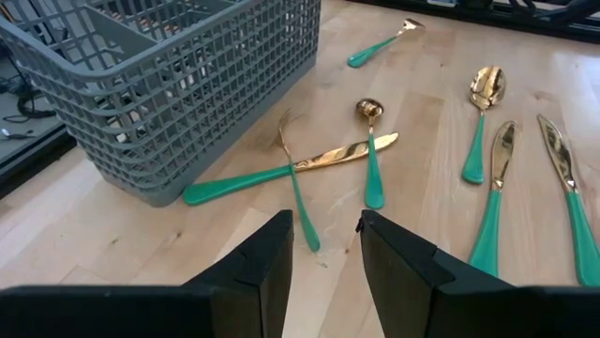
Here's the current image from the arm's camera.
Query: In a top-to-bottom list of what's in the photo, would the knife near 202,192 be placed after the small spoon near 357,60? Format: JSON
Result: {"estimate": "yes"}
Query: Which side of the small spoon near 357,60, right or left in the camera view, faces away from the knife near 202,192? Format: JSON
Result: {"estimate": "right"}
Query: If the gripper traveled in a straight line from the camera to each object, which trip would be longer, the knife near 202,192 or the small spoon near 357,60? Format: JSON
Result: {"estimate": "the small spoon"}
